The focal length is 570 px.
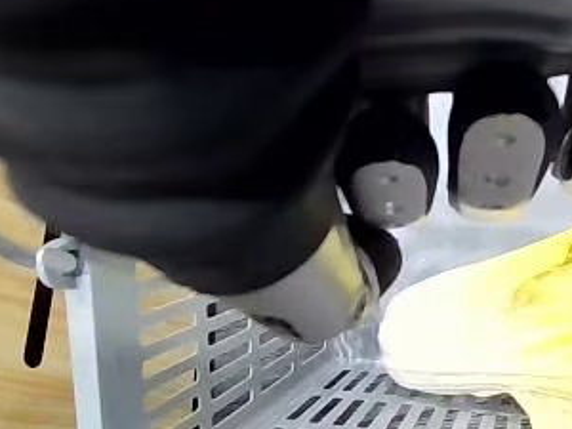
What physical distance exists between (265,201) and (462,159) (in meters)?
0.038

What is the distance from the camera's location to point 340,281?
0.097m

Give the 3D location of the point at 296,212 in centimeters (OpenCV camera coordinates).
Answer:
(0.2, 0.0, 7.3)

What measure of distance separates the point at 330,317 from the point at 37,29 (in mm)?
69

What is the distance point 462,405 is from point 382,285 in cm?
24.1

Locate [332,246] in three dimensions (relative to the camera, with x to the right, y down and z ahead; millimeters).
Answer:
(7, 5, 89)

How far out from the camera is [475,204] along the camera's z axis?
100mm

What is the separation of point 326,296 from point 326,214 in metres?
0.021

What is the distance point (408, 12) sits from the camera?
66 millimetres

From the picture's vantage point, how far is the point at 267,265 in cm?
8.0

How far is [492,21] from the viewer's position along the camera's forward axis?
0.067 meters

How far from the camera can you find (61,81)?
0.055m

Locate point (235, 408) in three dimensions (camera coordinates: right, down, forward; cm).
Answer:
(-2.7, 10.7, 32.0)

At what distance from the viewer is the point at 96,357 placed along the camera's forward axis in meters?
0.248

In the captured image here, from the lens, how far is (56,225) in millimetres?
72

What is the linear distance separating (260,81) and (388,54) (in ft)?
0.084

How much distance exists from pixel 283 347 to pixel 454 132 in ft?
0.908

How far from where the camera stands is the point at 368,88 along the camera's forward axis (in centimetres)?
8.9
